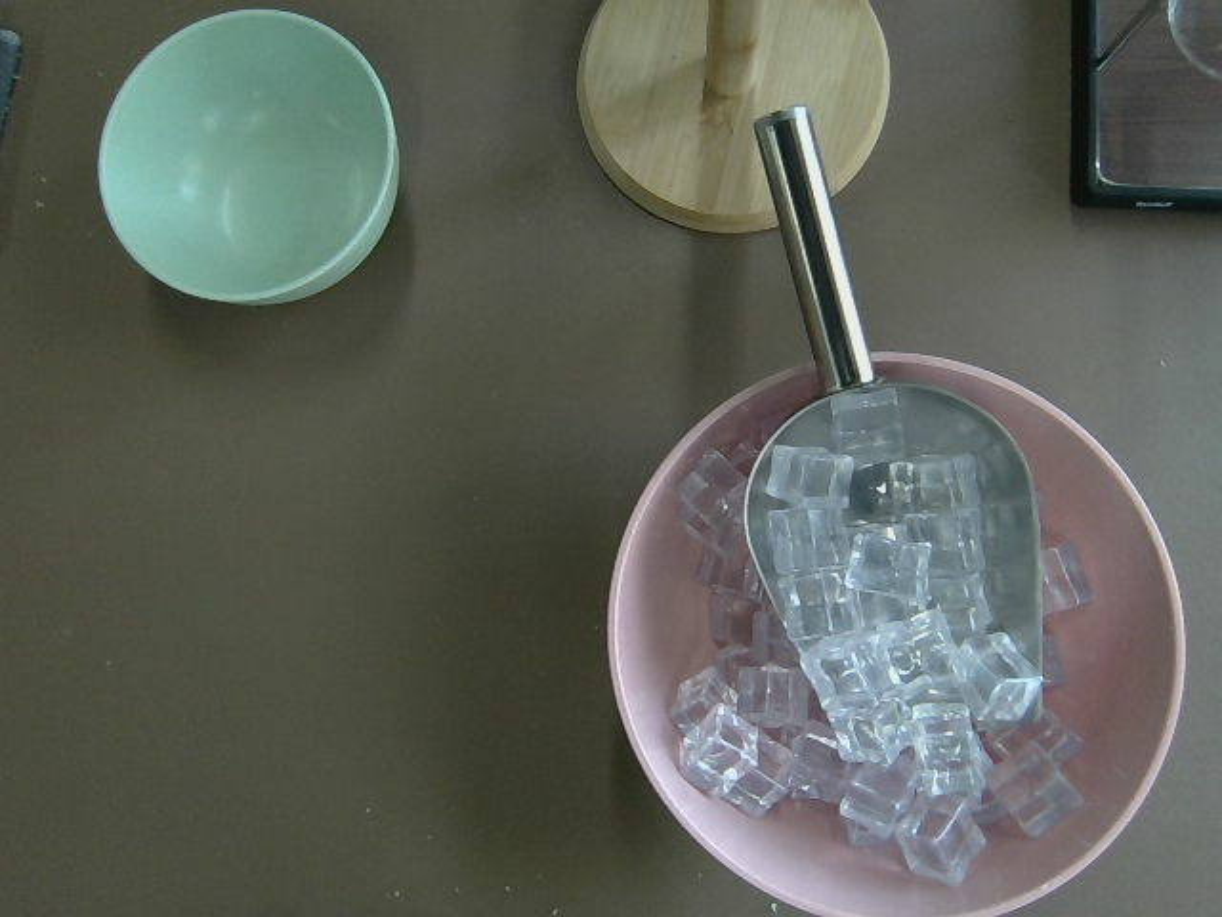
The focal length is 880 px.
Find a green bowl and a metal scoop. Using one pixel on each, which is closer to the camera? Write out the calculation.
Green bowl: at (249, 157), depth ≈ 43.3 cm
Metal scoop: at (944, 425), depth ≈ 31.6 cm
Comparison: 31.6 < 43.3
Closer: metal scoop
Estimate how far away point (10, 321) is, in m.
0.45
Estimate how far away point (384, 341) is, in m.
0.43
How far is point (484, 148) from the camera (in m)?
0.44
